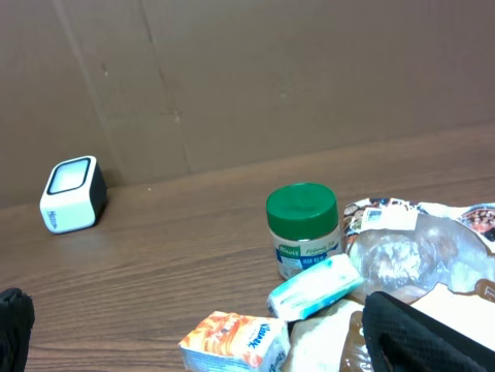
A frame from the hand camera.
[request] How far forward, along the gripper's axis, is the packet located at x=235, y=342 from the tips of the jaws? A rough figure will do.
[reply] 10 cm or so.
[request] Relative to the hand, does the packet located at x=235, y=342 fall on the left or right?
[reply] right
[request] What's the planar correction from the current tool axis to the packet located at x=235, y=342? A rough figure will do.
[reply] Move 2 cm to the right and 13 cm down.
